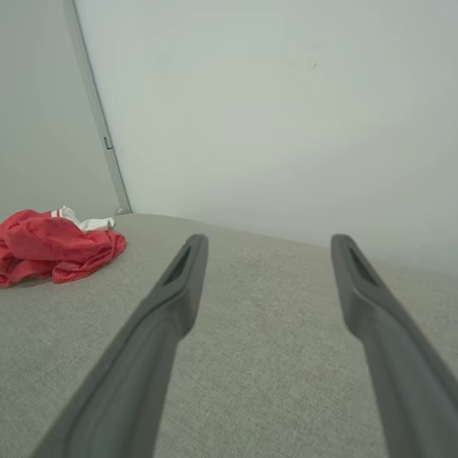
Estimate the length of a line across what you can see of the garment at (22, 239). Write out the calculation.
Actual span ≈ 8.6 cm
Edges: (18, 212), (28, 277)
Span in the image = √((28 - 18)² + (277 - 212)²) = 66 px
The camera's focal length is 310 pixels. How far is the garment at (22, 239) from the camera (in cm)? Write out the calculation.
Depth = focal length × actual span / span in the image = 310 × 8.6 / 66 = 40.4 cm
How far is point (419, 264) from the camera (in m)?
0.578
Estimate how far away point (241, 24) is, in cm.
58.6
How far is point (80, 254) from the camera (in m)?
0.395
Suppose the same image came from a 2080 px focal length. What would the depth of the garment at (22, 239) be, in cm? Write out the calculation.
Depth = focal length × actual span / span in the image = 2080 × 8.6 / 66 = 271.0 cm
